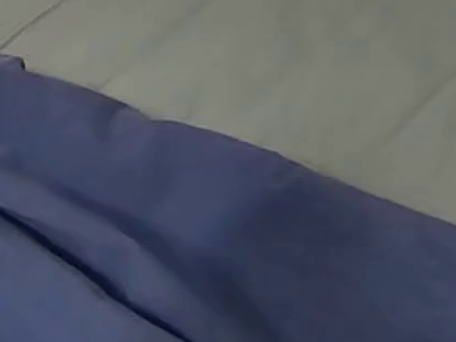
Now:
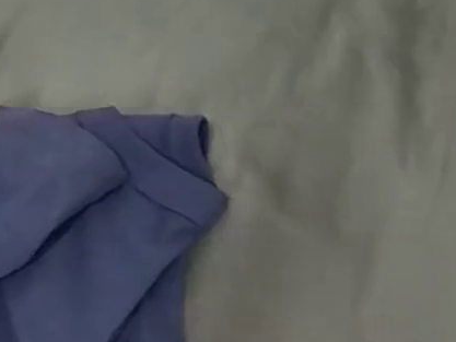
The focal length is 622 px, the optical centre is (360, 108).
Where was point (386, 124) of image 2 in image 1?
out of view
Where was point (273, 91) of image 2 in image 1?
out of view
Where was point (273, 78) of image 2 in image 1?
out of view
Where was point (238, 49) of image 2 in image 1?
out of view
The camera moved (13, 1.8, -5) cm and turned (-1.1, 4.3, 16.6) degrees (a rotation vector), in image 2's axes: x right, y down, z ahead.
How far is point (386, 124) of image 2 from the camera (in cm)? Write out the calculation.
Match in image 1: out of view, so can't triangulate
Estimated depth ≈ 27.5 cm
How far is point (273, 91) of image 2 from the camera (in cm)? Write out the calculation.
Match in image 1: out of view, so can't triangulate
Estimated depth ≈ 30.1 cm
